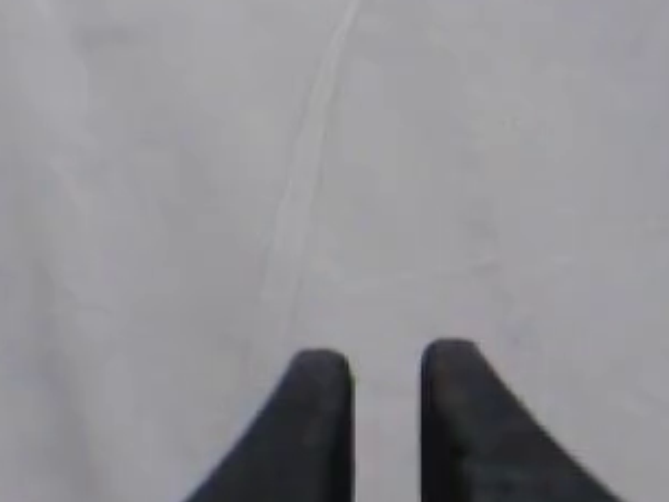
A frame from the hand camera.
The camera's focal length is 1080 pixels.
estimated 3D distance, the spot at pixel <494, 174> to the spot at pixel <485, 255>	6 cm
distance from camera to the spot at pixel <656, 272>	71 cm
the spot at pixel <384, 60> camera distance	78 cm
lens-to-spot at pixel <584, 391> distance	72 cm
